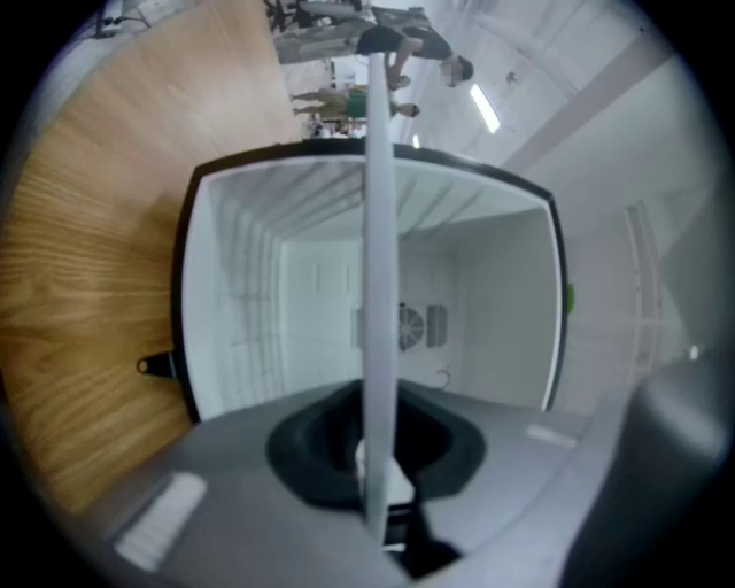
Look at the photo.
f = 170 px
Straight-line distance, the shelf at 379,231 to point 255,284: two hundred thirty-nine millimetres.
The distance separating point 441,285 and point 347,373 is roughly two hundred sixty-two millimetres.
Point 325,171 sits one hundred forty-one millimetres from the camera.
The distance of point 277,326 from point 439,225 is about three hundred thirty-four millimetres.
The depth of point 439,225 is two hundred forty-nine millimetres.
